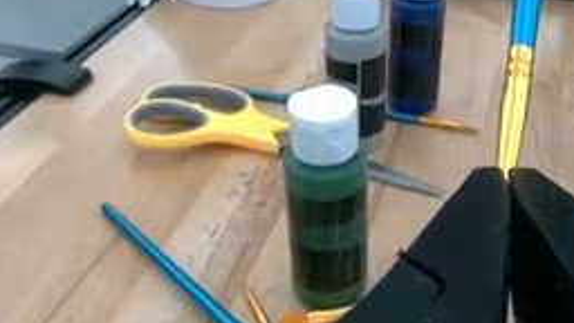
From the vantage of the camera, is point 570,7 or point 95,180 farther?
point 570,7

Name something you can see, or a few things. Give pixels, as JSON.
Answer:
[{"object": "yellow-banded ferrule", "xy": [514, 106]}]

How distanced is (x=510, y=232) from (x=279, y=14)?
0.51 metres

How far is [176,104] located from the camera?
44.3cm

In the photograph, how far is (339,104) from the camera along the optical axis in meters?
0.28

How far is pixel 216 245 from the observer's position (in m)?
0.37

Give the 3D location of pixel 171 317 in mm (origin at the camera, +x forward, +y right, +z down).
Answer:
(334, -47, 65)

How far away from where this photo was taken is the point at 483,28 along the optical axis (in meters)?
0.54

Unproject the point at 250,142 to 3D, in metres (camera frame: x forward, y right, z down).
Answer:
(0.425, -0.019, -0.012)

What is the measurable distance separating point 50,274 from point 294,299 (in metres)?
0.11

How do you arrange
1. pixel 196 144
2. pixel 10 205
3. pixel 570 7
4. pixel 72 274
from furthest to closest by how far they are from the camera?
pixel 570 7 → pixel 196 144 → pixel 10 205 → pixel 72 274

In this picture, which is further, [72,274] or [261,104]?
[261,104]

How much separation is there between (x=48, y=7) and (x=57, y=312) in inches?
95.92

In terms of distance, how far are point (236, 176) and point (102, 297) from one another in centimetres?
9.7

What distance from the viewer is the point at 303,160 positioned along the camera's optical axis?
0.942 ft

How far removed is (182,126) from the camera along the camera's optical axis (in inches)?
17.04

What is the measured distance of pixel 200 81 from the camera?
1.624 feet

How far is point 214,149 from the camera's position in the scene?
0.43 metres
